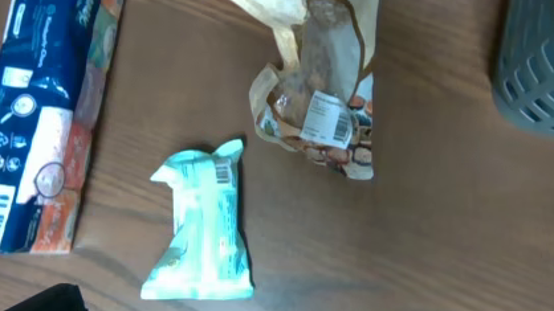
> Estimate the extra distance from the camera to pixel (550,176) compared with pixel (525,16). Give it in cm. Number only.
5.7
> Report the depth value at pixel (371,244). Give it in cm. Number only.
36.6
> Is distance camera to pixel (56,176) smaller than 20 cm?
no
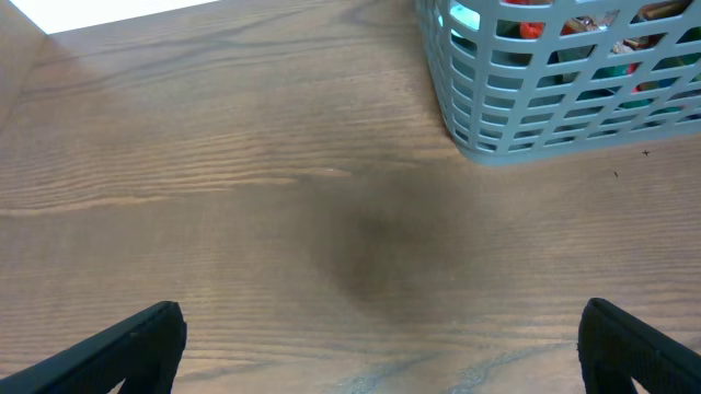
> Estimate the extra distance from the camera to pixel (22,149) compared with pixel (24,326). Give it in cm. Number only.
11.7
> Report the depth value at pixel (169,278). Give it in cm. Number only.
36.8
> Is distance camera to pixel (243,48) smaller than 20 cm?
no
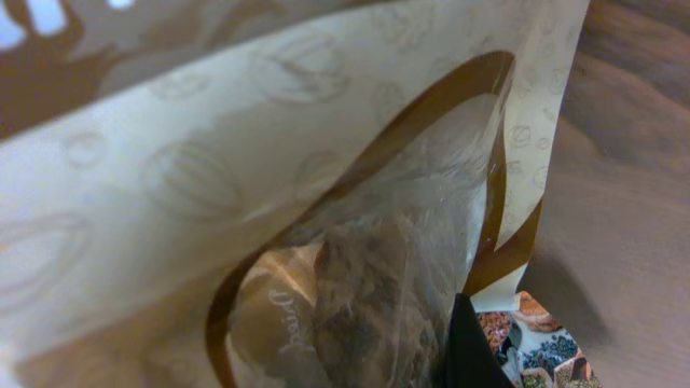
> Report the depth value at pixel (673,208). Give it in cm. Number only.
9.6
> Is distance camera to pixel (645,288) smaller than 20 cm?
yes
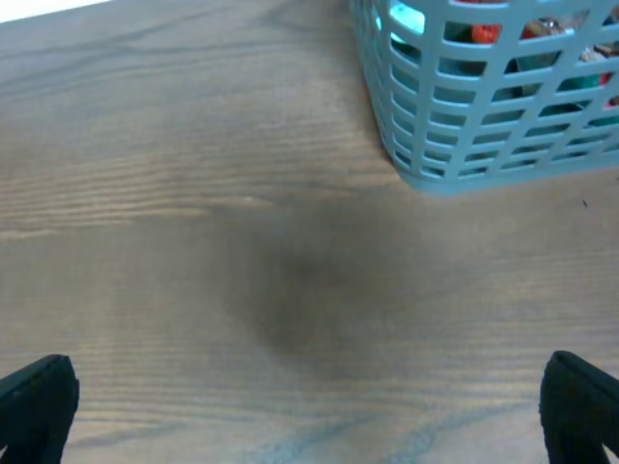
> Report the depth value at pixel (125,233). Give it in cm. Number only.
38.5
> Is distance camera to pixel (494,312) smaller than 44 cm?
yes
